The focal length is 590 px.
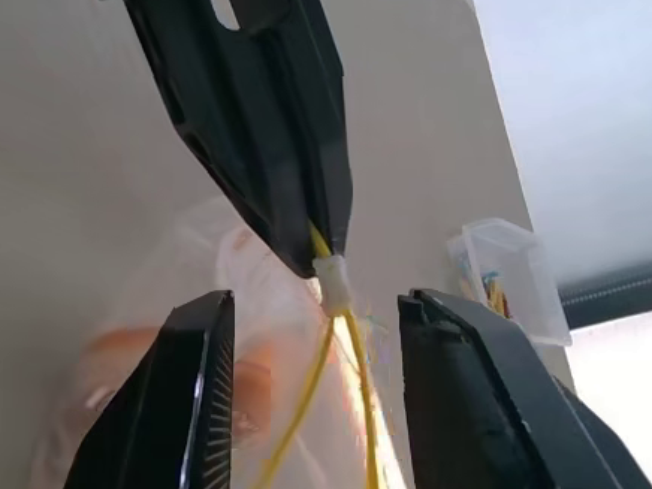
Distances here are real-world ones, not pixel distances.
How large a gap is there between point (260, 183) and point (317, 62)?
0.083 ft

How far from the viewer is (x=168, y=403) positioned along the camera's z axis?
6.6 centimetres

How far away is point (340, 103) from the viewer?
11.7cm

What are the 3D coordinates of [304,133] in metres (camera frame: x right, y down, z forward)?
(-0.004, -0.021, 0.112)

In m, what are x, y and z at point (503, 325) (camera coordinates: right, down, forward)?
(0.023, 0.011, 0.080)

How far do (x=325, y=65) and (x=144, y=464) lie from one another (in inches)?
3.19

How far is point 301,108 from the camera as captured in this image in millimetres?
111

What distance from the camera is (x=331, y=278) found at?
0.123 meters

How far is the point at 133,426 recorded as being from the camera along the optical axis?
63 mm

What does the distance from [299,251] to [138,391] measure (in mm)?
58

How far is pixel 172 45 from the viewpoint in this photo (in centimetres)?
10.3

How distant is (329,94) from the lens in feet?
0.374

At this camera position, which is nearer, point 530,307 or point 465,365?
point 465,365

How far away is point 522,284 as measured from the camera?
21.80 inches

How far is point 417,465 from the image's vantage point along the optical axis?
92 mm

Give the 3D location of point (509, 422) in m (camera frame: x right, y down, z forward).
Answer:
(0.020, 0.019, 0.066)

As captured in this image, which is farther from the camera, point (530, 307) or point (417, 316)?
point (530, 307)

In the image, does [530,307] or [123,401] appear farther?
[530,307]

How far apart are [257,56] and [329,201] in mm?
31
